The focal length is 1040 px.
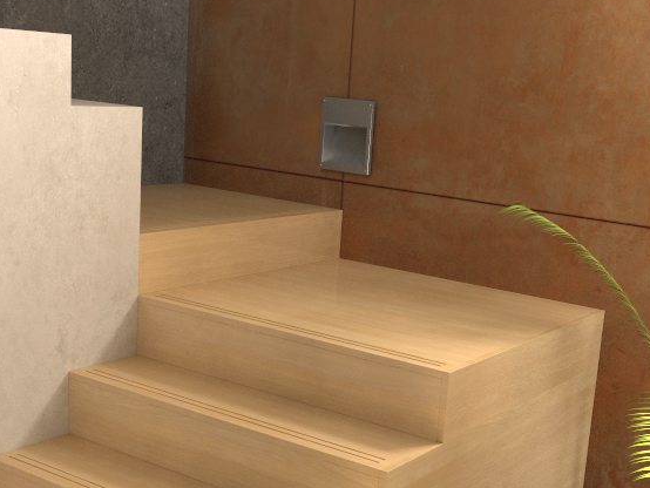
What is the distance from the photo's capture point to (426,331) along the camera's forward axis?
9.37ft

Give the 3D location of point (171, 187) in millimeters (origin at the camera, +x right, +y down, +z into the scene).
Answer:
(-596, -220, 4159)

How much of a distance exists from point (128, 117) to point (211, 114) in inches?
48.9

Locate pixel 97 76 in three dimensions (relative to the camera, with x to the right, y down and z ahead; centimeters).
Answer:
(-82, -60, 388)

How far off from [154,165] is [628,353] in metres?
1.99

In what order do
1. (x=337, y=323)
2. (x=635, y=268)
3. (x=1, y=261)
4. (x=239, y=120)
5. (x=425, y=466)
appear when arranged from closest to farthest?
(x=425, y=466) < (x=1, y=261) < (x=337, y=323) < (x=635, y=268) < (x=239, y=120)

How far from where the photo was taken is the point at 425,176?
143 inches

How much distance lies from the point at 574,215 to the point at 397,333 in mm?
846

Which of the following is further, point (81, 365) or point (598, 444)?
point (598, 444)

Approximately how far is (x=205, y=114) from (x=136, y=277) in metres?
1.29

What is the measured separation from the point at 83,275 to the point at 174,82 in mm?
1472

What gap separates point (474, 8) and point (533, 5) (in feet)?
0.70

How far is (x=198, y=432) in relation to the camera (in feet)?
8.65

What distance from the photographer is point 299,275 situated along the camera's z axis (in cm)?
352

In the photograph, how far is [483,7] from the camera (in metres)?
3.43

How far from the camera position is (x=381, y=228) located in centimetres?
375

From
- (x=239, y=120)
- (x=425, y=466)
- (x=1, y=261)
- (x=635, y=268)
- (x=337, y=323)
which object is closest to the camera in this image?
(x=425, y=466)

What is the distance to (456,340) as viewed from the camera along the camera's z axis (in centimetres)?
278

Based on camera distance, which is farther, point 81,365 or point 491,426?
point 81,365

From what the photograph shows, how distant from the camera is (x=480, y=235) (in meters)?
3.51

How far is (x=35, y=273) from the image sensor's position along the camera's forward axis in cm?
277

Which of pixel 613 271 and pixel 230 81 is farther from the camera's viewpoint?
pixel 230 81

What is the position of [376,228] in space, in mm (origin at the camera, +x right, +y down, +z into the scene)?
(186, -57, 3765)
